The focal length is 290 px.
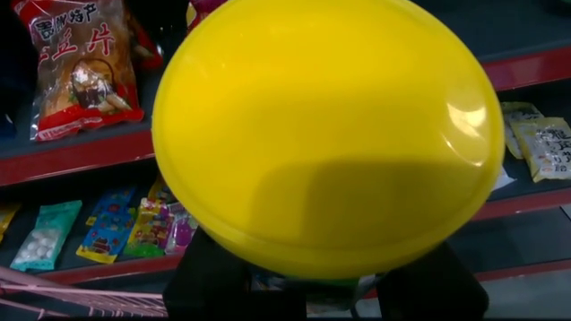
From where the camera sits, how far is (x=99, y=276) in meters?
0.777

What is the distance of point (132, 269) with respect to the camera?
0.749 metres

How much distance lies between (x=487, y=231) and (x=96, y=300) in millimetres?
1190

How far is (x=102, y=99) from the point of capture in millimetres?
423

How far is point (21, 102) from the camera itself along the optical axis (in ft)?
1.818

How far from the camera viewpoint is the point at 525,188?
27.06 inches

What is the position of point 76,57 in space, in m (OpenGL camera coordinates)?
(-0.308, 0.152, -0.429)

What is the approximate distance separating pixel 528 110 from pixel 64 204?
55.08 inches

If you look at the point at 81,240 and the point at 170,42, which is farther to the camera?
the point at 81,240

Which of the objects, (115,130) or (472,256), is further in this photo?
(472,256)

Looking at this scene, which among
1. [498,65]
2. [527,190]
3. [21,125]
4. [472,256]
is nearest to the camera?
[498,65]

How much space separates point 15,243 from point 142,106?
805 mm

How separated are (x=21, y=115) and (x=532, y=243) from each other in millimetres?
1469

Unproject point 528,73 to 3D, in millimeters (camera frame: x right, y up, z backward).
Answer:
(320, 114, -384)

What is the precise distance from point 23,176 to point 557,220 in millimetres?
1517

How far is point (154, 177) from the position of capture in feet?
2.918

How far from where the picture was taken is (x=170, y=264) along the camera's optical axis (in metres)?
0.731

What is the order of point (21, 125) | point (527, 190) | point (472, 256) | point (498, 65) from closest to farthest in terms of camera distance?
point (498, 65) → point (21, 125) → point (527, 190) → point (472, 256)

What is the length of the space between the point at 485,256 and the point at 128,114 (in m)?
1.146

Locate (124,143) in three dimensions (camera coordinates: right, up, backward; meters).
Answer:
(-0.235, 0.024, -0.423)

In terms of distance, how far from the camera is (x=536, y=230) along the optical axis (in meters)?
1.025

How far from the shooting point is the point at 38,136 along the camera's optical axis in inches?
18.06
